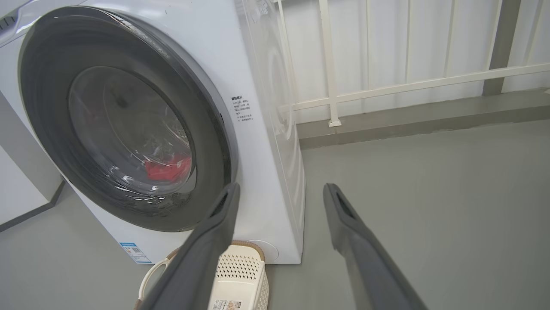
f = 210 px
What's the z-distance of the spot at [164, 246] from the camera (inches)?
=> 26.4
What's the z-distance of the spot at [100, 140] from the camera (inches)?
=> 20.9
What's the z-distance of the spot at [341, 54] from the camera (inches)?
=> 48.7
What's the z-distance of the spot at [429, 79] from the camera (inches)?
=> 45.0
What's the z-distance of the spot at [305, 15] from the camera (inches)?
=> 46.1
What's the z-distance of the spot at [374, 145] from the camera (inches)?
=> 45.7
